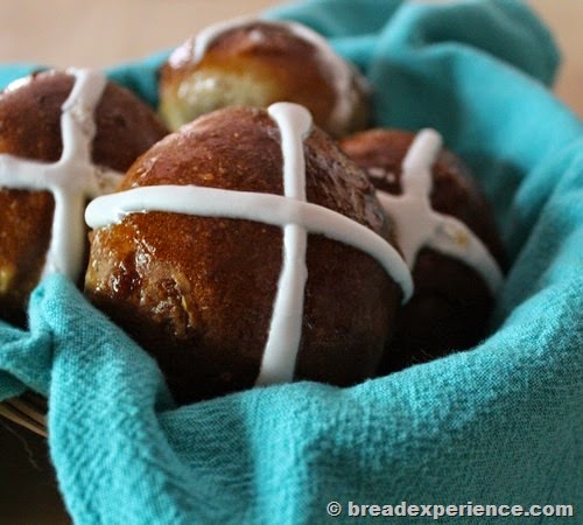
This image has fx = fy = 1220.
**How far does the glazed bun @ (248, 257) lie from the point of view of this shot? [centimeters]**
26 cm

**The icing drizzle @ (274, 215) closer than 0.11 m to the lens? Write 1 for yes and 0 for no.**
0

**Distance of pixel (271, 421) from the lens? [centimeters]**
24 cm

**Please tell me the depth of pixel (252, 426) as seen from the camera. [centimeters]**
24 cm

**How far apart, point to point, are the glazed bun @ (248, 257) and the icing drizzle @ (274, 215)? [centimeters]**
1 cm

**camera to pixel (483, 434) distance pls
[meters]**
0.25 m

